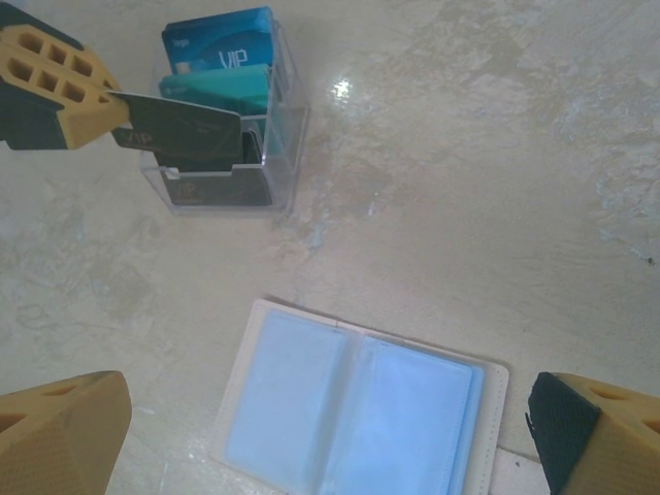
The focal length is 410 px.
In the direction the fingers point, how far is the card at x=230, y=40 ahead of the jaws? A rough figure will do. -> 0.24 m
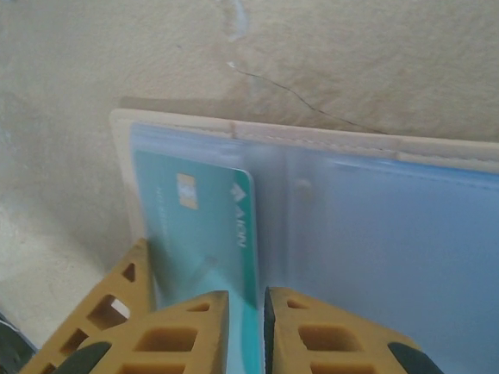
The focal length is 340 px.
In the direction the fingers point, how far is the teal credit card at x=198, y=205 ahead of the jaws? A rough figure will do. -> 0.02 m
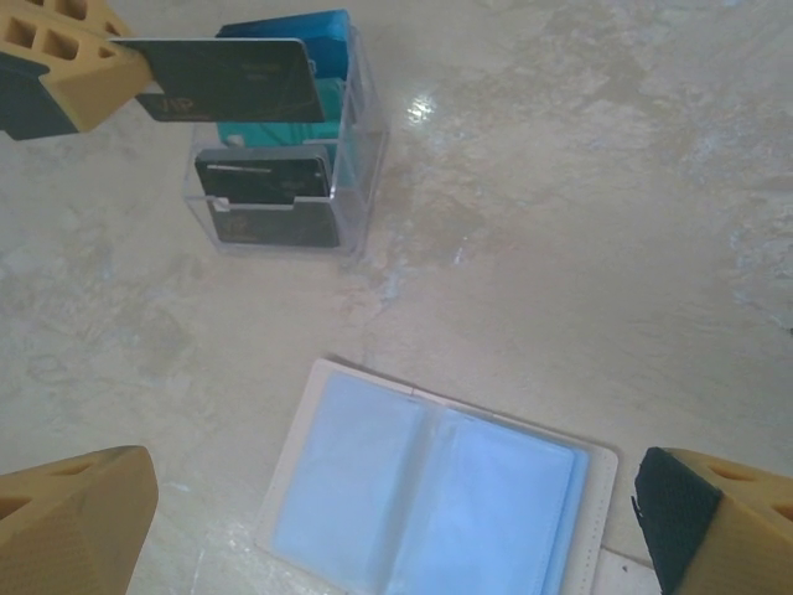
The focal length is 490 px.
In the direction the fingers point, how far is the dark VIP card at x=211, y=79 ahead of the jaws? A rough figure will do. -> 0.16 m
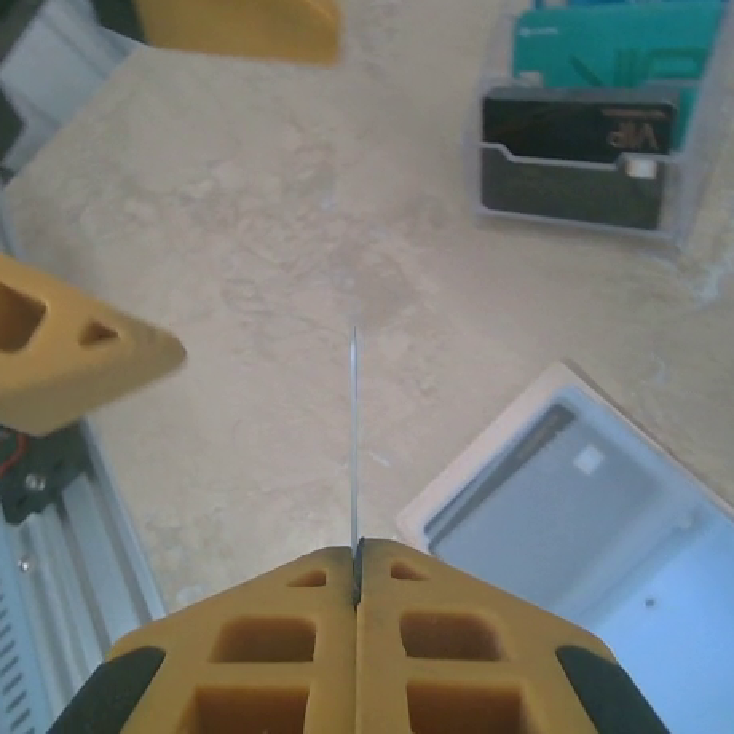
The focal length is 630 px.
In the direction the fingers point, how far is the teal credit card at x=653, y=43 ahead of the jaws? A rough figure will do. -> 0.23 m
